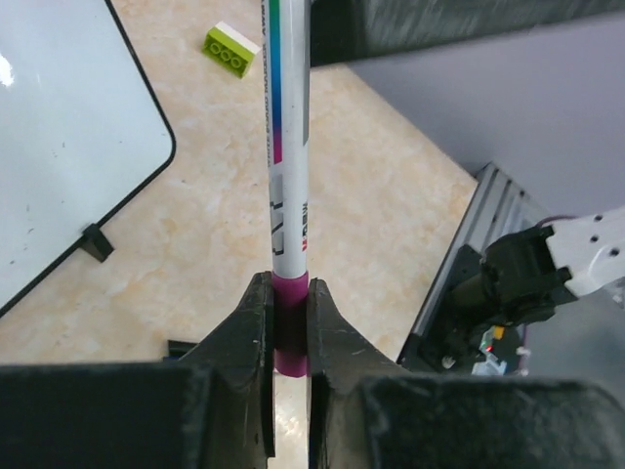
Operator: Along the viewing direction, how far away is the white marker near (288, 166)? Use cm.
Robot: About 10.1 centimetres.
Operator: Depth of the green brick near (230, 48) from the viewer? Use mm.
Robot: About 536 millimetres.
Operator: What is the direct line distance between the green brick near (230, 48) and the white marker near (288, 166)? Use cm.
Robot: About 49.9 centimetres.
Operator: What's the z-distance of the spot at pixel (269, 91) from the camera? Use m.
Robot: About 0.091 metres.
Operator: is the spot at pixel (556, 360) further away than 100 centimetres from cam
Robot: No.
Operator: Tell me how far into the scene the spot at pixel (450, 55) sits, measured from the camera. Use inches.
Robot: About 26.3 inches.
